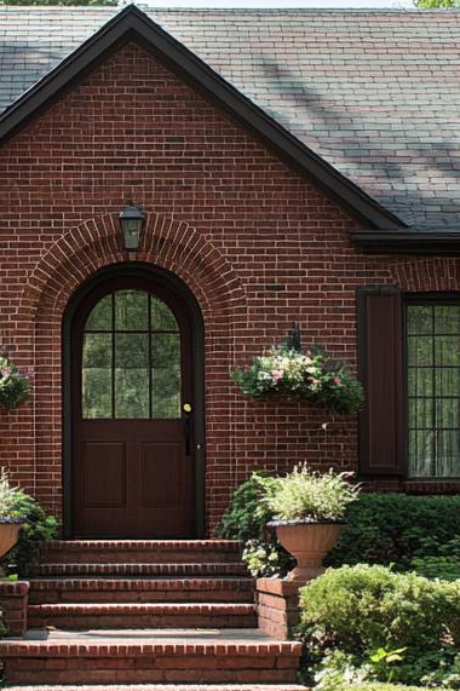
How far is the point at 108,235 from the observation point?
570 inches

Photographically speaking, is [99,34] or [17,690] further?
[99,34]

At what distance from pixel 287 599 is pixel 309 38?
8517 millimetres

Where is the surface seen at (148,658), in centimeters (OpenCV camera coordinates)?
(-61, 235, 1104)

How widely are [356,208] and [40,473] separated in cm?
398

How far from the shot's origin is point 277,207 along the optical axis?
1460cm

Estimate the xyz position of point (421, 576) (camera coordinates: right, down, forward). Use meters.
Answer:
(1.55, 1.87, 12.07)

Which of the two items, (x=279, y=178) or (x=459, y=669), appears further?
(x=279, y=178)

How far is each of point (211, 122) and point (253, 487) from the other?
369cm

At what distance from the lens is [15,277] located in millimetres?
14321

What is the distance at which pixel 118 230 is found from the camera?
14498mm

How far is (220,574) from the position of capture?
13.4m

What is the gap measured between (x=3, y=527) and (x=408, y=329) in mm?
5004

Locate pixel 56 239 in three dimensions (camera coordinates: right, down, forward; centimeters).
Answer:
(-170, -105, 1439)

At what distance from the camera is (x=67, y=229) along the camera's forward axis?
47.3 ft

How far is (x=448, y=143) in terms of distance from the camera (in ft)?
53.1

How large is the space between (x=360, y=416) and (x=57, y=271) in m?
3.28

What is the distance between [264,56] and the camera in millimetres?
17443

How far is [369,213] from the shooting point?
14.3 m

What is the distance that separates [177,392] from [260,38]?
5.21m

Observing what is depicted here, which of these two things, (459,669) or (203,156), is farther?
(203,156)
